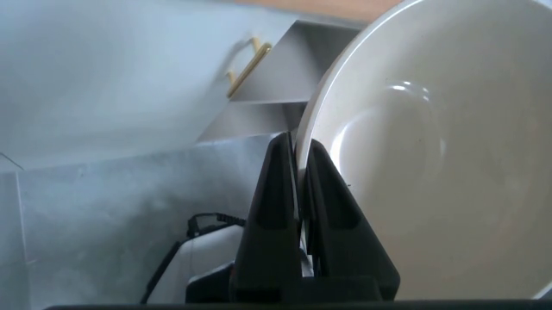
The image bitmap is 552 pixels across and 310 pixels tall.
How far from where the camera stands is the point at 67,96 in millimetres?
389

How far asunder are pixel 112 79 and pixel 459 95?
0.394m

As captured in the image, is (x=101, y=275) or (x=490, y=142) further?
(x=101, y=275)

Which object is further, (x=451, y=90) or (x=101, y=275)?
(x=101, y=275)

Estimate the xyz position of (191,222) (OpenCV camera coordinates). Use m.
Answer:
(-0.226, 0.174, 0.775)

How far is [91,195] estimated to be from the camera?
829mm

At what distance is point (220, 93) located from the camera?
0.530 m

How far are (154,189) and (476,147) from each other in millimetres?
918

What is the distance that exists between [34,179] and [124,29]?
0.729 meters

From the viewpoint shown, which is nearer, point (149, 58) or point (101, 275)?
point (149, 58)

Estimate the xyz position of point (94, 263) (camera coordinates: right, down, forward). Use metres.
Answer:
(-0.517, 0.302, 0.806)

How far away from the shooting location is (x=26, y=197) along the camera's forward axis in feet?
2.471

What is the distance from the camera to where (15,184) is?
74.2 cm

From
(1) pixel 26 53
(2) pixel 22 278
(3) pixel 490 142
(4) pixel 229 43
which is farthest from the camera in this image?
(2) pixel 22 278

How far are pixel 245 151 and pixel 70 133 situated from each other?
65.4cm

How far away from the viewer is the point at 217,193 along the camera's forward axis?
3.384ft

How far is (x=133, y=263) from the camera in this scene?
0.856m

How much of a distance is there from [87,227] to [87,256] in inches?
3.15

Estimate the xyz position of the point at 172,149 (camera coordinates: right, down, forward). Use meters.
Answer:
(-0.301, -0.030, 0.840)

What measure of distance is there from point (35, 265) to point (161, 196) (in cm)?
35.8

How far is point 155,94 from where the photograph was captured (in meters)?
0.457

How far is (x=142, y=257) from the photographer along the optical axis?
873 millimetres

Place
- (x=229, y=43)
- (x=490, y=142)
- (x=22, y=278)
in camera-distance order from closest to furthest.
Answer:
(x=490, y=142) < (x=229, y=43) < (x=22, y=278)
